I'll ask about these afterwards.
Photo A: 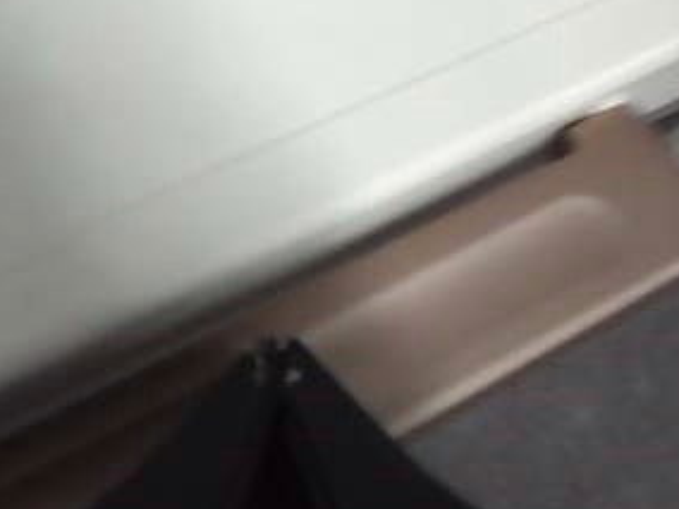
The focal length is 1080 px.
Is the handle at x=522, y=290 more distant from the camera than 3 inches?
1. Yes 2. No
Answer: 1.
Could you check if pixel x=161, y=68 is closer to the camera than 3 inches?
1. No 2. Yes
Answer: 1.
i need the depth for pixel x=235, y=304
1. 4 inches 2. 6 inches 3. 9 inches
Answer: 2.
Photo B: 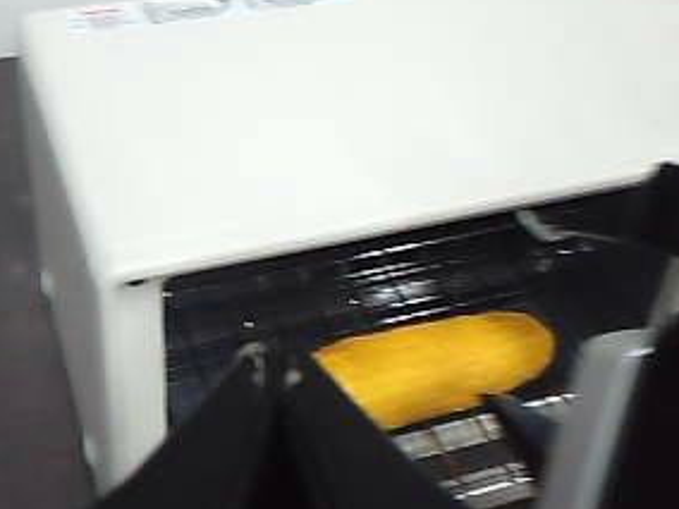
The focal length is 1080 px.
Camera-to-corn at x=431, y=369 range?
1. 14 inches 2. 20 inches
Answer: 2.
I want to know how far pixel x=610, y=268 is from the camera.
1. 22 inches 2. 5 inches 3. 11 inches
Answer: 1.
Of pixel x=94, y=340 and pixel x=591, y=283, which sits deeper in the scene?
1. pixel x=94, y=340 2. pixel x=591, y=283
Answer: 2.
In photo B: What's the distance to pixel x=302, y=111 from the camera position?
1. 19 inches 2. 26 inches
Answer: 1.
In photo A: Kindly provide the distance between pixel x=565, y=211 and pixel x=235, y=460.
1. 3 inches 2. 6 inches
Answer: 1.
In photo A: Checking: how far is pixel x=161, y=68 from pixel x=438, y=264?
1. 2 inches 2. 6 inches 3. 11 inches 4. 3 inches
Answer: 1.
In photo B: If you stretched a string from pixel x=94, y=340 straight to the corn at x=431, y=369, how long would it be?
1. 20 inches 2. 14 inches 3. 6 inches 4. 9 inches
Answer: 3.
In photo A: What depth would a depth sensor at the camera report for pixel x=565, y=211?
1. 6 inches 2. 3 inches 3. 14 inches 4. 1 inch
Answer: 1.
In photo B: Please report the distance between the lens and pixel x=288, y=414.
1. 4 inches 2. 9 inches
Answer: 1.
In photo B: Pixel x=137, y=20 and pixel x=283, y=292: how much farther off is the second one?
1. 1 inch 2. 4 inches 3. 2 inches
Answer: 2.
